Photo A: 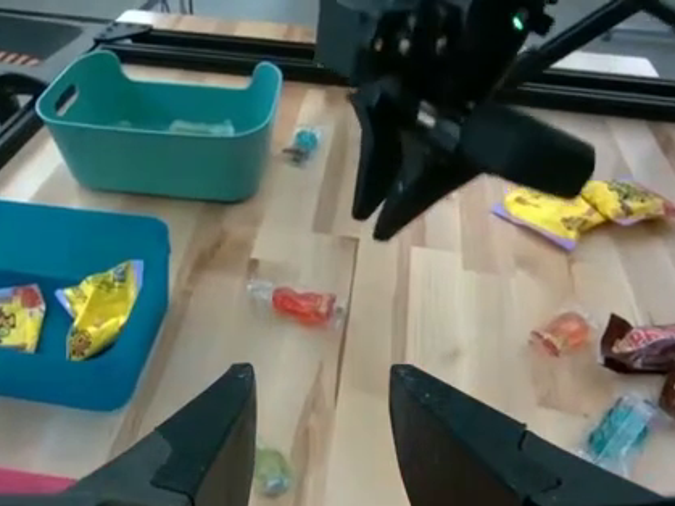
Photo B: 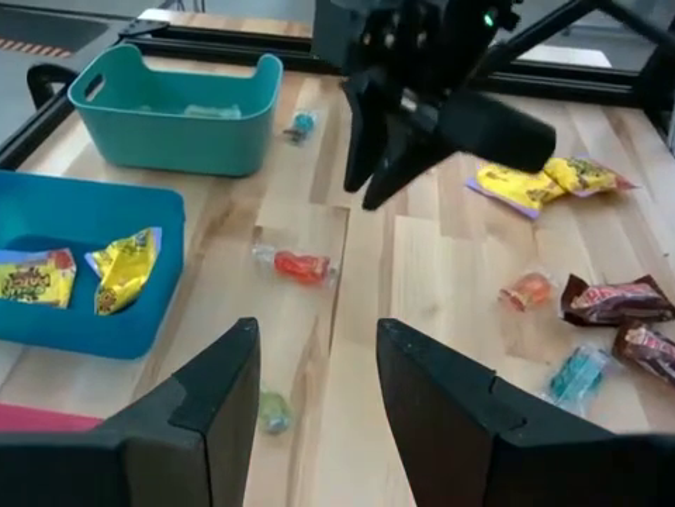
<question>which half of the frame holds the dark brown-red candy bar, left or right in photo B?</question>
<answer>Right</answer>
